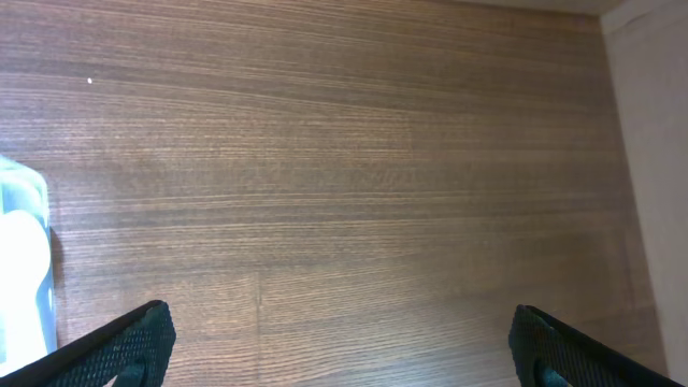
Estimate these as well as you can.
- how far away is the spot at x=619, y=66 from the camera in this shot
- 464mm
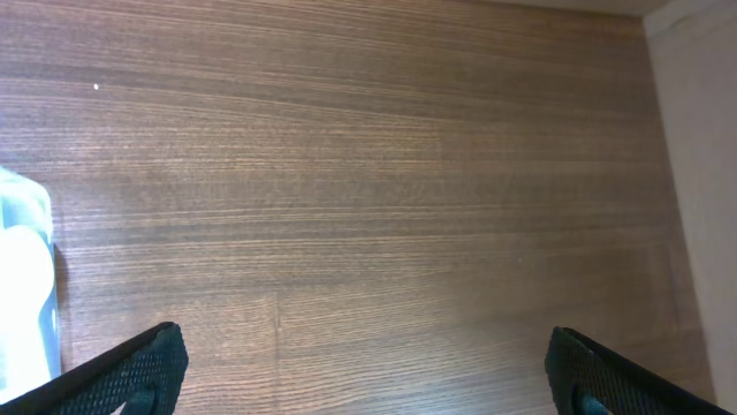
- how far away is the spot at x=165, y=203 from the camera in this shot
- 300mm
